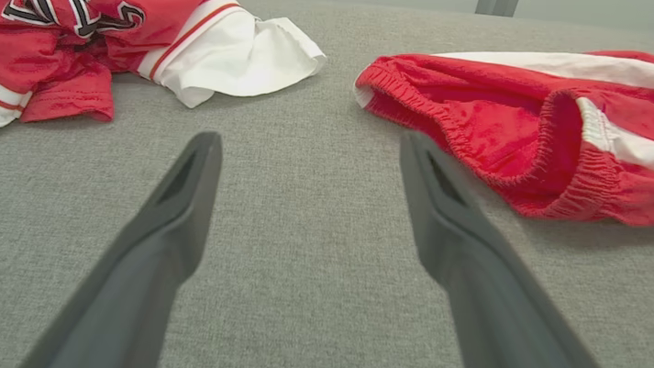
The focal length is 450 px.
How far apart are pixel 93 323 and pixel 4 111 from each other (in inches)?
10.57

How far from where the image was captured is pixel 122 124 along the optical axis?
28.1 cm

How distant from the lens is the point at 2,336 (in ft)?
0.624

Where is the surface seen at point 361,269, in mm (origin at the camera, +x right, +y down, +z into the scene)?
(17, 41, 230)

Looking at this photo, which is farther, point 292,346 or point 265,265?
point 265,265

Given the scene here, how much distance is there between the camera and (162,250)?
77mm

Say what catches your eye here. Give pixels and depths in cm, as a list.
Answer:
- jersey (76, 26): 26.8 cm

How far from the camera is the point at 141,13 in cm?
27.2

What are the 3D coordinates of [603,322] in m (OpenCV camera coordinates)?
(0.129, 0.064, 0.226)

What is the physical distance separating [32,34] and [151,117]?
9.1 centimetres

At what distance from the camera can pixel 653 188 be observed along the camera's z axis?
223mm

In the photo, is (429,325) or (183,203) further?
(429,325)

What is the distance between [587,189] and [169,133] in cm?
23.3

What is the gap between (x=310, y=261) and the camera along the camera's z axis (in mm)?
229

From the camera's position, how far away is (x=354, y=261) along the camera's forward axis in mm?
232

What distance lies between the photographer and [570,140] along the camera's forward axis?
0.229m

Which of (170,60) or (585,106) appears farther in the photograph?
(170,60)

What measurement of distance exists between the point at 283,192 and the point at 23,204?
0.464ft
